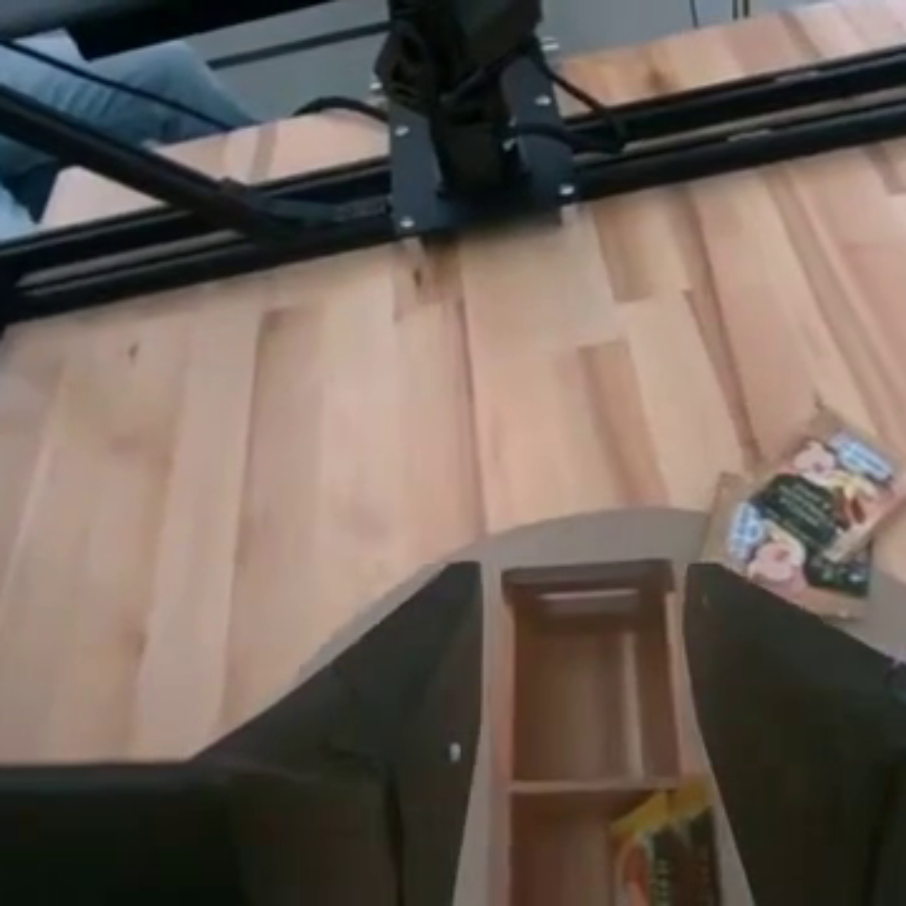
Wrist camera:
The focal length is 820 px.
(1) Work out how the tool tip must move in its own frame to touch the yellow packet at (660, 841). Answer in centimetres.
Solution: 4.0 centimetres right, 16.8 centimetres down and 12.1 centimetres forward.
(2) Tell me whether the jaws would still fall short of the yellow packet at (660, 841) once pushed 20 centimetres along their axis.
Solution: No.
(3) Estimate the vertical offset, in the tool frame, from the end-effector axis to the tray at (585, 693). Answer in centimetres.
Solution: 16.7 centimetres down.
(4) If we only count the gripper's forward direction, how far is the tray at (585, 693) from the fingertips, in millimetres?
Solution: 202 millimetres.
